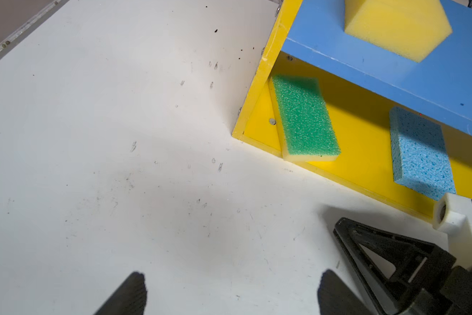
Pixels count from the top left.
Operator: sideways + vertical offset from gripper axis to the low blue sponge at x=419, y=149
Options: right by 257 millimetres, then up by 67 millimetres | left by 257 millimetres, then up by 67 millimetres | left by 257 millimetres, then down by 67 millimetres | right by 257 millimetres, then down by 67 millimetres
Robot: right by 257 millimetres, then down by 67 millimetres
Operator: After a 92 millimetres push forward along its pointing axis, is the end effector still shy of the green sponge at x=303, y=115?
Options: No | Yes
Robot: Yes
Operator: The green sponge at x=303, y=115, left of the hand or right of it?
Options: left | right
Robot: right
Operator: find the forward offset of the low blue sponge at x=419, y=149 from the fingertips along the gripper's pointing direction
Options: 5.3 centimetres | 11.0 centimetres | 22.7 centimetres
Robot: 22.7 centimetres
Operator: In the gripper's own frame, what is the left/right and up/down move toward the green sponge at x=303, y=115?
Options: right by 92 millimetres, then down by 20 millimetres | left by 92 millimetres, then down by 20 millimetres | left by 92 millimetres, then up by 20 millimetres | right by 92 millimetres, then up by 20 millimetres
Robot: right by 92 millimetres, then down by 20 millimetres
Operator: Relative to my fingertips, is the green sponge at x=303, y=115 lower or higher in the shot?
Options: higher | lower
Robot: higher
